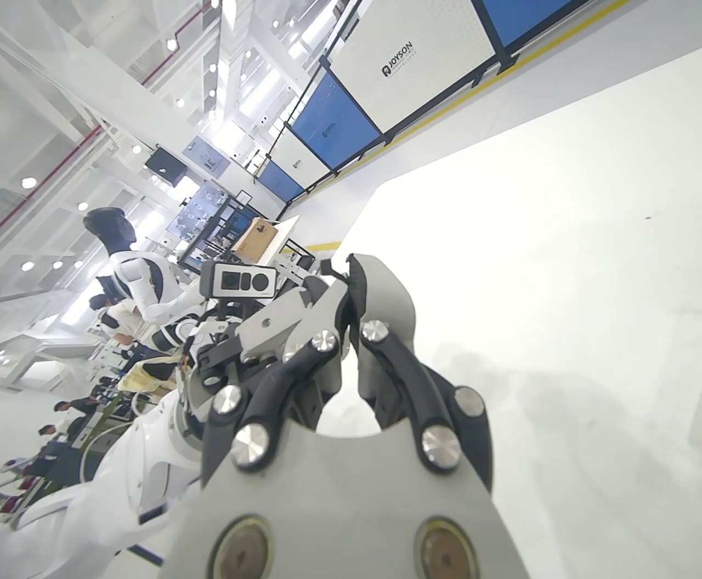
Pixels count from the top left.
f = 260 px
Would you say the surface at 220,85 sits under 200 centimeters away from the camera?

no

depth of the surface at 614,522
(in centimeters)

About 14.0 centimeters.

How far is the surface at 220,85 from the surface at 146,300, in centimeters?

504.8 centimeters or so.

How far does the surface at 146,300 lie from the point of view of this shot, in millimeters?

Somewhere near 1347 millimeters.

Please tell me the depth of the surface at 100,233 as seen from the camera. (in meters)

About 1.439 meters.

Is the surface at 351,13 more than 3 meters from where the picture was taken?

no

